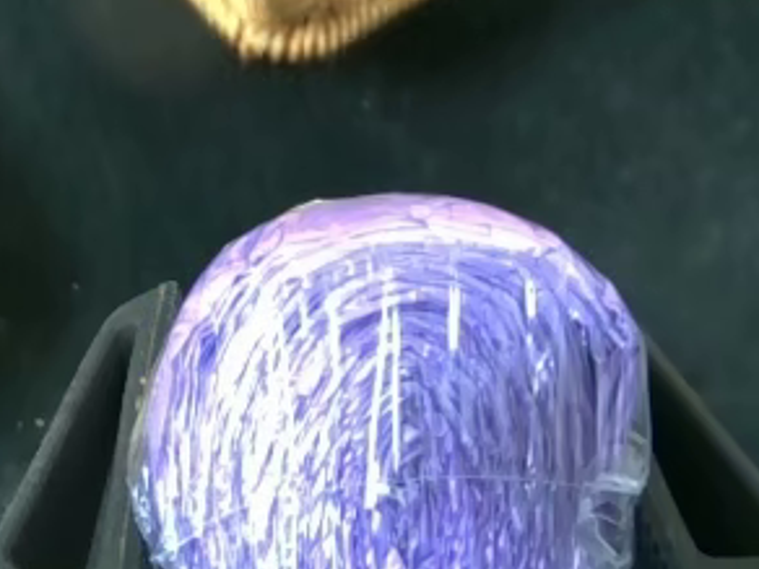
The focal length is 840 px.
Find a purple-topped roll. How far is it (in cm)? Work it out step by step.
Location: (393, 448)
Opposite edges: (133, 492), (638, 492)
Size in the image = 638 - 133 = 505 px
Real size ≈ 4.7 cm
Distance from the camera = focal length × real size / size in the image = 840 × 4.7 / 505 = 7.8 cm
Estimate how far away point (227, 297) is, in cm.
8.0
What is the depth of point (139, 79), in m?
0.200
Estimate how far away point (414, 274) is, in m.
0.078
